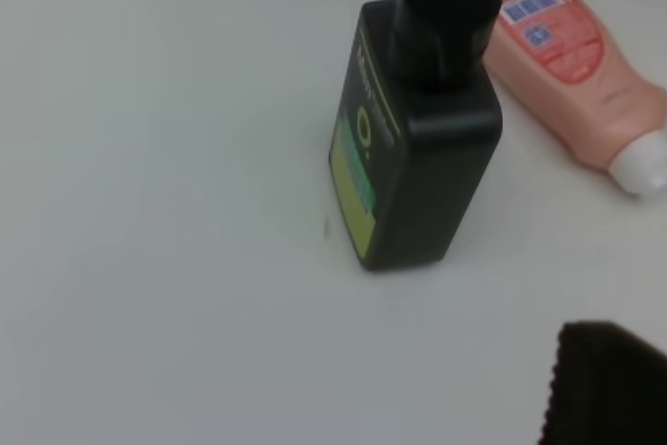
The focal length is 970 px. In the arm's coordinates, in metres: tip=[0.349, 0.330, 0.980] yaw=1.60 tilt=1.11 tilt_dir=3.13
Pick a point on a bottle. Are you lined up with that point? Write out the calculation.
Bottle: pixel (419, 134)
Going straight down, the gripper lands: below the picture
Offset right in the picture ≈ 0.080 m
Offset up in the picture ≈ 0.152 m
Picture right, in the arm's axes = (cos(yaw), sin(yaw)) = (cos(1.60), sin(1.60)) = (-0.029, 1.000)
Picture up, in the arm's axes = (-sin(yaw), cos(yaw)) = (-1.000, -0.029)
Move = offset right × picture right + offset up × picture up = 0.080 × (-0.029, 1.000) + 0.152 × (-1.000, -0.029) = (-0.154, 0.076) m
New position = tip + move = (0.349, 0.330) + (-0.154, 0.076) = (0.195, 0.406) m
Length of the move = √((-0.154)² + 0.076²) = 0.172 m
Lined up (within 0.02 m)? 0.172 ≥ 0.02, so no
